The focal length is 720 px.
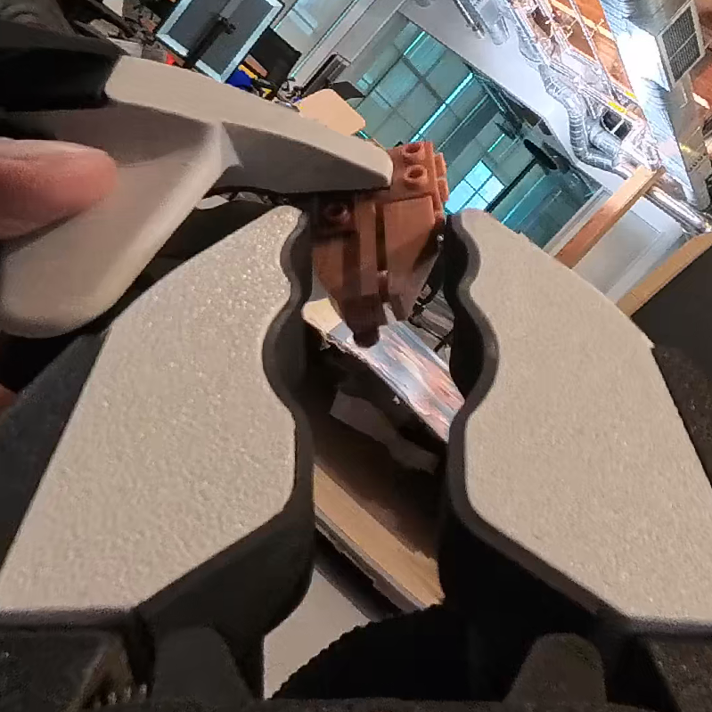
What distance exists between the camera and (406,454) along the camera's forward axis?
2.113 ft

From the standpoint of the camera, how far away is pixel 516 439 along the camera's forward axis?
8.2 cm

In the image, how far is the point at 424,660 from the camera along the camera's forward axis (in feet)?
0.53

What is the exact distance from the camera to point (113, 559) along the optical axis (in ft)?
0.23

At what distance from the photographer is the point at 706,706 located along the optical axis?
6.1 cm

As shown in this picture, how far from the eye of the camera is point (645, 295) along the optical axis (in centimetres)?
65.8

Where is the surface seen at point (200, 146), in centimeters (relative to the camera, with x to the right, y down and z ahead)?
(-2.8, -4.0, 13.0)

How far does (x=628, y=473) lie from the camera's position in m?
0.08

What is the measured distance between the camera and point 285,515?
74mm

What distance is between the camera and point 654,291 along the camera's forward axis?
657mm
